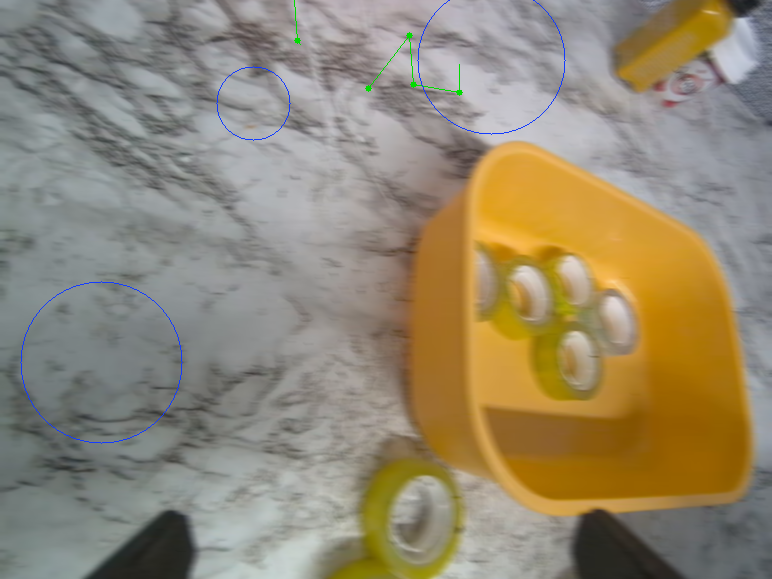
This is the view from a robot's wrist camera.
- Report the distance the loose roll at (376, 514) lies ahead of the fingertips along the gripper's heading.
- 5.6 centimeters
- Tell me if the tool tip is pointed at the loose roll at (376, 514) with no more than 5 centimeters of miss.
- no
